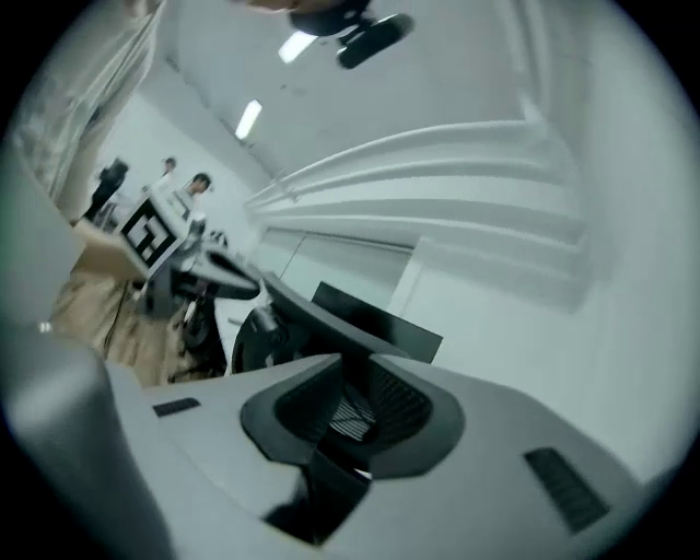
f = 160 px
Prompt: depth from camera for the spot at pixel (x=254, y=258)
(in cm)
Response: 292.7

